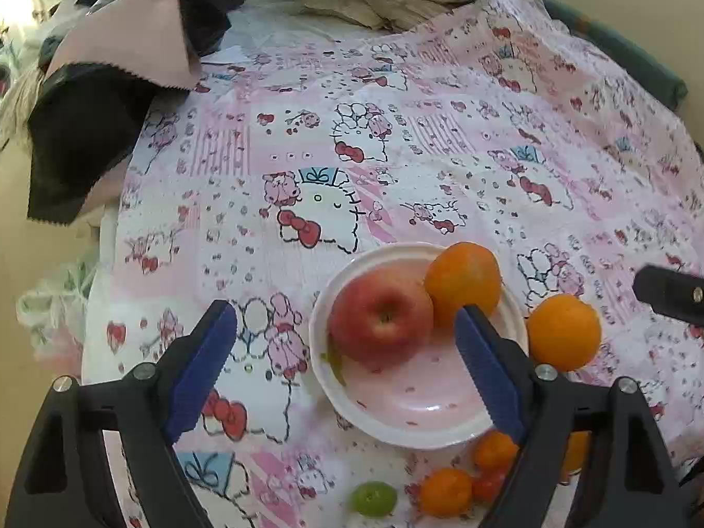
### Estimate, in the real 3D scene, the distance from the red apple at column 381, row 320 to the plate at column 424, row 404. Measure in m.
~0.097 meters

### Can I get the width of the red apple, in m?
~0.082 meters

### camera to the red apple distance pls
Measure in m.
~0.222 meters

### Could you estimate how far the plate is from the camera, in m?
~0.236 meters

